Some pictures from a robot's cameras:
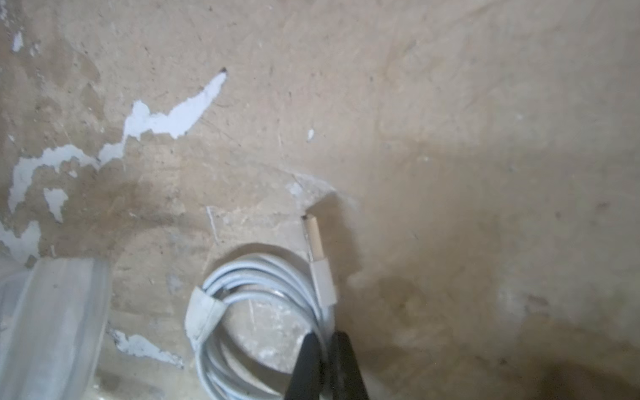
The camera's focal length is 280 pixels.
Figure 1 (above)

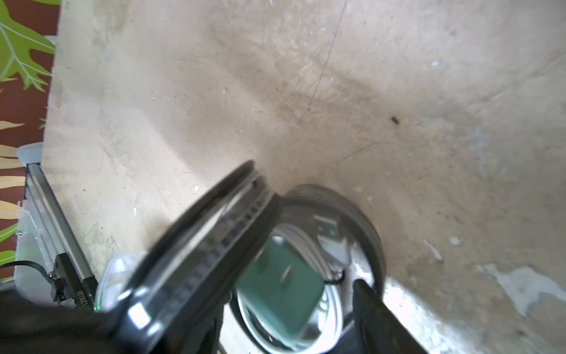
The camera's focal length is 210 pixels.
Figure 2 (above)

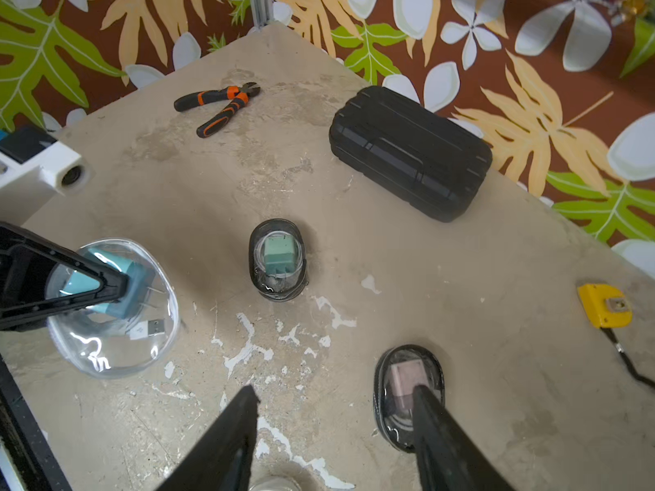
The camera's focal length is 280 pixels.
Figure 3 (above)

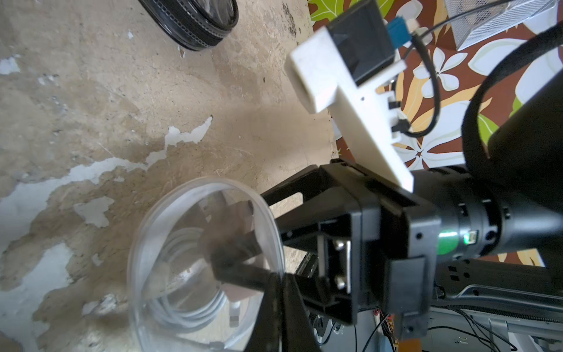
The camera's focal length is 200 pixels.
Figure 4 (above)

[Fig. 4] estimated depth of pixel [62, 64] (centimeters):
10.2
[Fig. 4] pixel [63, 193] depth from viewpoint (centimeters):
9.6
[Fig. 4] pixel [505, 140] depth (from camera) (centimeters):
10.3
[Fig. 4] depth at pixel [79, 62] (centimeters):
10.8
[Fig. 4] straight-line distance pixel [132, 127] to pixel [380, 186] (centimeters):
15.3
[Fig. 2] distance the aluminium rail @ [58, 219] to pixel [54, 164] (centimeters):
8.3
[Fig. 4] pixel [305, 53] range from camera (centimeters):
8.6
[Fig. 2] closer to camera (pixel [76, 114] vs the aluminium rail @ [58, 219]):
pixel [76, 114]
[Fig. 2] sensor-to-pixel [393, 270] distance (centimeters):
10.6
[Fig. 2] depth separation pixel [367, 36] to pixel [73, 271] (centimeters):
21.6
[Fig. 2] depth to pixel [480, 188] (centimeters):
8.7
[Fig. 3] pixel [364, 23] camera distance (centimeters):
53.1
